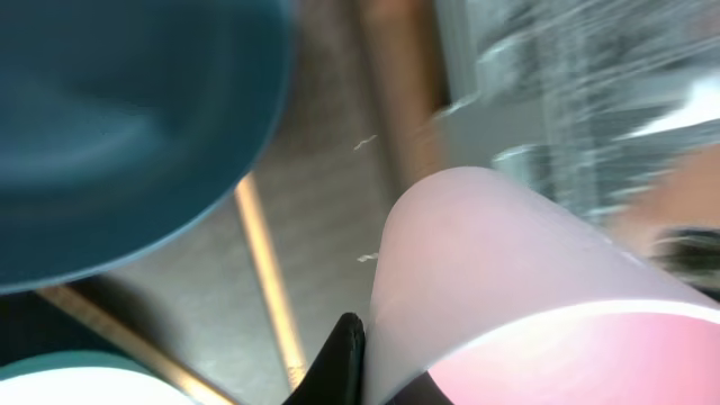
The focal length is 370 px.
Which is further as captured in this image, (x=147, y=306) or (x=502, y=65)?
(x=502, y=65)

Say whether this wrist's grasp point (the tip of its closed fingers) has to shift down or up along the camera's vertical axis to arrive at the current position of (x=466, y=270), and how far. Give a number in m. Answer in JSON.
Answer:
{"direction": "up", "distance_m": 0.020}

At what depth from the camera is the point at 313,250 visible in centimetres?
23.2

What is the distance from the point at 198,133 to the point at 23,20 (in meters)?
0.075

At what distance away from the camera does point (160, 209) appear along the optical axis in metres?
0.150

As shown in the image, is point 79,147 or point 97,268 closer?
point 97,268

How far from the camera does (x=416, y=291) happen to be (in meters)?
0.077

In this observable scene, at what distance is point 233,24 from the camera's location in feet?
0.575

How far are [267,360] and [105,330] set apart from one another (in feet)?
0.287

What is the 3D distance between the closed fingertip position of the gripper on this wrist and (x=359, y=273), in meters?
0.160

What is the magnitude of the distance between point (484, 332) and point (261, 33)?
0.162 m

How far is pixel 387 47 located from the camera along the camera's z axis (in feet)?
0.852

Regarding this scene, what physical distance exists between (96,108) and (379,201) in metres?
0.169

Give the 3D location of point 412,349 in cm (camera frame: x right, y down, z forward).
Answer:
(0.9, 2.6, 6.4)

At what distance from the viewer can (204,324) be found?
0.640ft

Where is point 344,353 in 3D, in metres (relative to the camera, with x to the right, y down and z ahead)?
(-0.003, 0.029, 0.070)

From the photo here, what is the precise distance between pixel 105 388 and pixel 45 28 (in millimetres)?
147

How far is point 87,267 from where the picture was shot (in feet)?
0.407

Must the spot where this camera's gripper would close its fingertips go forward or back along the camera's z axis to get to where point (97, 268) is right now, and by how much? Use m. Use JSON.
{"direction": "forward", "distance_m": 0.029}

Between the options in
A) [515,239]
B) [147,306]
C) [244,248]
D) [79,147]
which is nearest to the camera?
[515,239]

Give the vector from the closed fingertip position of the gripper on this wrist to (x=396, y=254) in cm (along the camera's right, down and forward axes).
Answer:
(1.0, -2.0, 0.4)

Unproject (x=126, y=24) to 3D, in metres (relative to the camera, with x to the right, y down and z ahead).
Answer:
(-0.107, -0.081, 0.164)

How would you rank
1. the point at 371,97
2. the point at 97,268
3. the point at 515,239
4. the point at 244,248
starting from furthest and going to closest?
the point at 371,97 → the point at 244,248 → the point at 97,268 → the point at 515,239

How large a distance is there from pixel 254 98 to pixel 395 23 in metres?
0.145

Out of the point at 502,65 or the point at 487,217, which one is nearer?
the point at 487,217

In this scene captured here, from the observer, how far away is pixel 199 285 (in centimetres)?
19.3

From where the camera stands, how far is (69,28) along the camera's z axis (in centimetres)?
15.3
